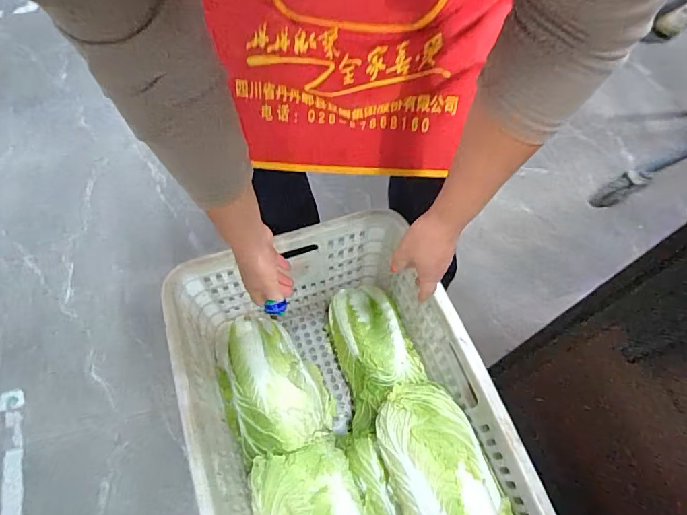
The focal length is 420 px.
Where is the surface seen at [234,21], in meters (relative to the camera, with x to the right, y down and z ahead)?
(-0.123, -0.267, 0.494)

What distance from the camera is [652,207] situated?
1184mm

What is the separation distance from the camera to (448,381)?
71.7 cm

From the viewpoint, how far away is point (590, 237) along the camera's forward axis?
116.9 centimetres

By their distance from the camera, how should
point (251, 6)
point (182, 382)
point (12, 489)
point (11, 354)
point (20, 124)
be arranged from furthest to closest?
point (20, 124) → point (11, 354) → point (12, 489) → point (182, 382) → point (251, 6)

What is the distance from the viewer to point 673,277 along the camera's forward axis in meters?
0.409

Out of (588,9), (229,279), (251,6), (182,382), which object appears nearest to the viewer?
(588,9)

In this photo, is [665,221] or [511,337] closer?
[511,337]

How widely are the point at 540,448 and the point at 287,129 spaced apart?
0.629m

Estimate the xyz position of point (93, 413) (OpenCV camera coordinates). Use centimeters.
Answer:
(-54.8, 34.5, 90.6)

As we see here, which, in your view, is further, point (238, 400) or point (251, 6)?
point (238, 400)

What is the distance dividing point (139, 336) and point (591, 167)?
1.336 m

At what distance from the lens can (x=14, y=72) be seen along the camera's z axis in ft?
4.540

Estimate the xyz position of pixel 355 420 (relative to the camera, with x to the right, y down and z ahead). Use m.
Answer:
(0.023, 0.321, 0.813)

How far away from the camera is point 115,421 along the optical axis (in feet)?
2.948

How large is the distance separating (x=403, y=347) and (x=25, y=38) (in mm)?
1637

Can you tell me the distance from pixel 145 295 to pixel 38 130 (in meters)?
0.697

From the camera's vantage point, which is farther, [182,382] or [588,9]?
[182,382]

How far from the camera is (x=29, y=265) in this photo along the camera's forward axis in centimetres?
107.0

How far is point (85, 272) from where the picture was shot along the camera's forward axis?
3.483 feet

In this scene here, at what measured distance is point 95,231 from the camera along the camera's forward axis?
1128 mm

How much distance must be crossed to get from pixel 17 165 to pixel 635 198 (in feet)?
5.838

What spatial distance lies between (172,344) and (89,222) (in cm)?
70.6
